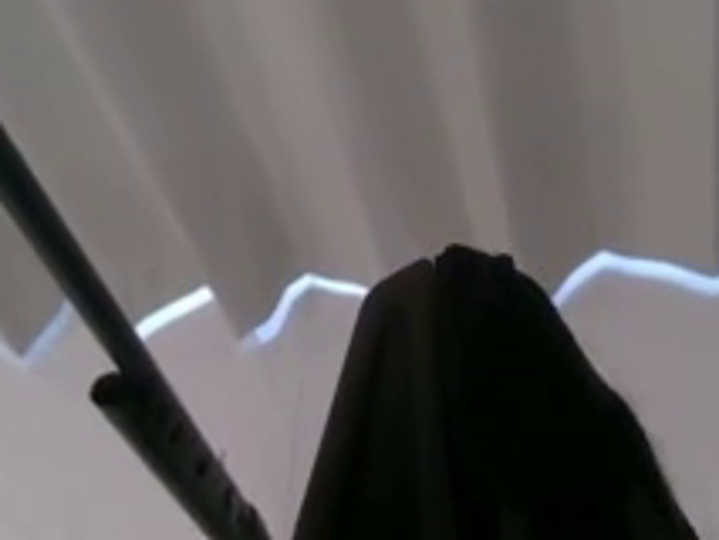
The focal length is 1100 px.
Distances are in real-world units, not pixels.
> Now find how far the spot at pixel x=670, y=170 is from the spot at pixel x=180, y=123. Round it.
about 0.6 m
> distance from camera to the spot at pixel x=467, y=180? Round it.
about 1.4 m
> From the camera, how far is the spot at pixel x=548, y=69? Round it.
about 1.2 m
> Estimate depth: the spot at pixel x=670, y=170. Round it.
about 1.3 m
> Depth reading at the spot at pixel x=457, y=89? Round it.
about 1.2 m
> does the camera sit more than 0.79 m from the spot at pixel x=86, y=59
yes
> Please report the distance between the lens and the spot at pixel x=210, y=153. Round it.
about 1.3 m
